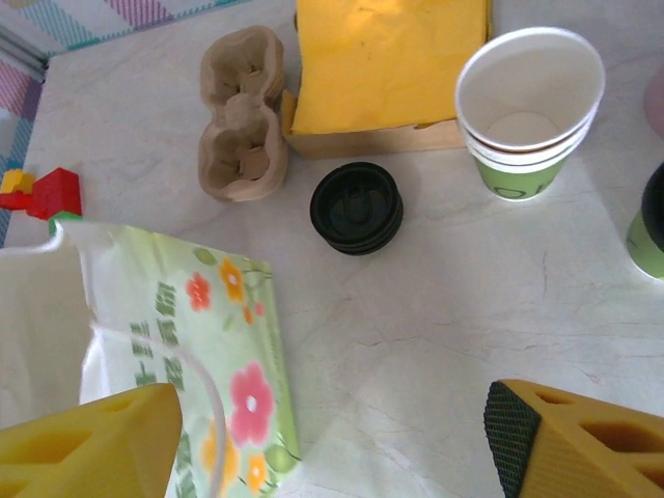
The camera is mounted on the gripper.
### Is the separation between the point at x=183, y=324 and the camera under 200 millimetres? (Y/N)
N

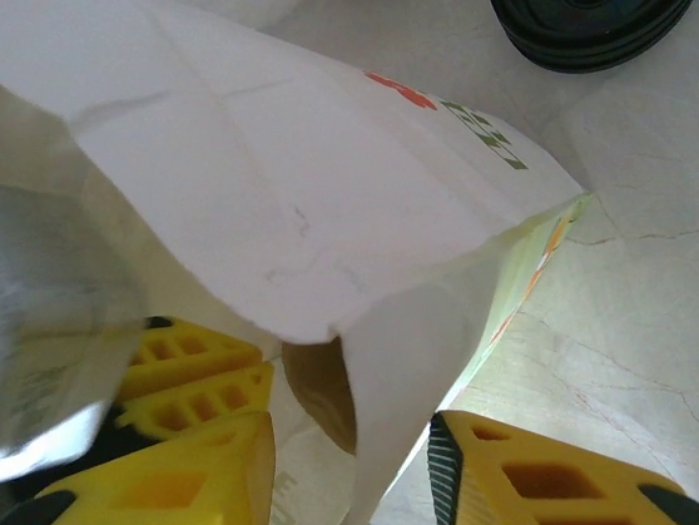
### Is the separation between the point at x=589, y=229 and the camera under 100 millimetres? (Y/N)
N

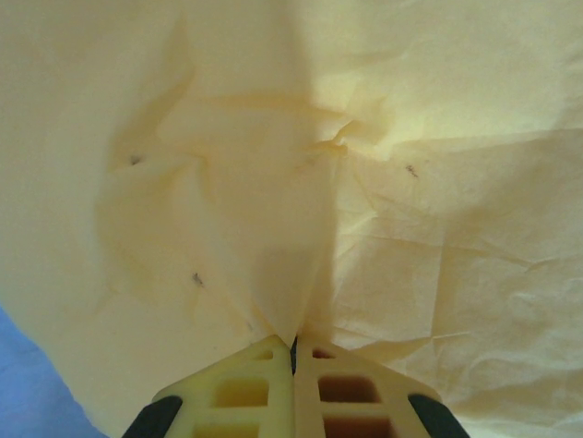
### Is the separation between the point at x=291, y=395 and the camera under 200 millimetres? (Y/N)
Y

